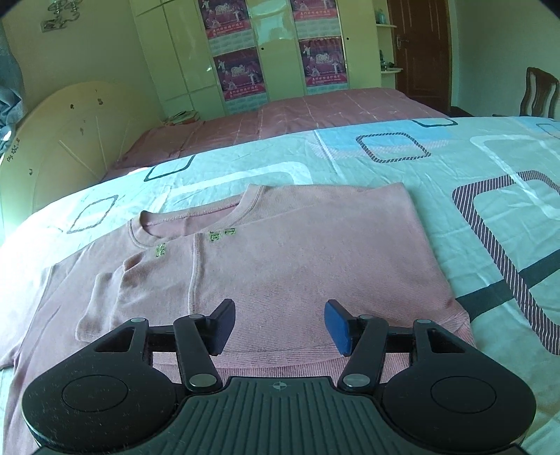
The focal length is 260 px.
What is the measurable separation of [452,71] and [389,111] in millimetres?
2375

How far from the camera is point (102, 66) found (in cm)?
116.0

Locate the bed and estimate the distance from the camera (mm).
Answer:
(473, 168), 307 mm

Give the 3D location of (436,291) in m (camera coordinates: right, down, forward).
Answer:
(0.130, 0.041, 0.187)

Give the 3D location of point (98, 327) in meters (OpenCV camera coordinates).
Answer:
(-0.192, 0.090, 0.216)

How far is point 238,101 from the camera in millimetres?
2127

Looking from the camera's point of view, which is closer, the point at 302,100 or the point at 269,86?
the point at 302,100

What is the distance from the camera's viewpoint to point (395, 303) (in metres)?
0.19

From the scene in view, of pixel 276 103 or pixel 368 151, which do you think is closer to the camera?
pixel 368 151

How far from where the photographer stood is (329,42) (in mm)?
1771

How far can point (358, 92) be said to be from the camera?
1.55 meters

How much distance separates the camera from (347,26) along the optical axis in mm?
1652

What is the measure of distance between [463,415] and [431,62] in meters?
3.50

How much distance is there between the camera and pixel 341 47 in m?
1.81

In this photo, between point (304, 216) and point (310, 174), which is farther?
point (310, 174)

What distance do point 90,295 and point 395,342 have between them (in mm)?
329

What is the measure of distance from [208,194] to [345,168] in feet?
0.67

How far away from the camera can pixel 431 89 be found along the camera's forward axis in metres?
2.39
